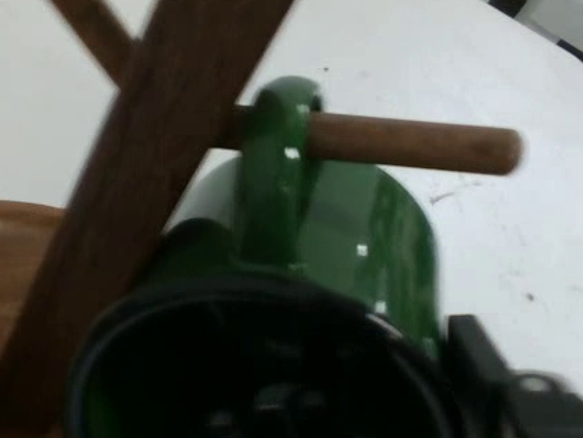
The peg at (407, 143) lies at a distance from the mug at (344, 248) of about 26 mm.
The object referred to as the peg is roughly 43 mm long.
